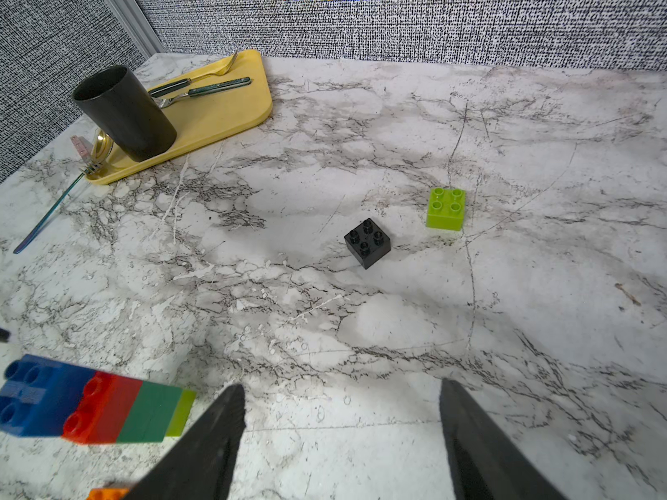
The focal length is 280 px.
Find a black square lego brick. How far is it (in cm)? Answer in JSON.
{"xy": [368, 242], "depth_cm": 26.0}
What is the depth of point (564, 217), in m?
0.255
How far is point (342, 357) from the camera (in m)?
0.233
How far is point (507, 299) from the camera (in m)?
0.229
